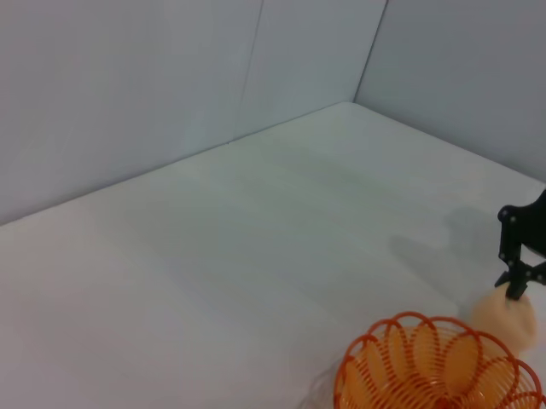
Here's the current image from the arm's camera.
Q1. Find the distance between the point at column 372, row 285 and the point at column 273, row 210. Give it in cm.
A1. 15 cm.

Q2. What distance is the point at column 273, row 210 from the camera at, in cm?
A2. 61 cm.

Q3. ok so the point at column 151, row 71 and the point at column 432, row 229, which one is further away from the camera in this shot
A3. The point at column 432, row 229.

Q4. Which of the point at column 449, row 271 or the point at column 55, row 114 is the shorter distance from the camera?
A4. The point at column 55, row 114.

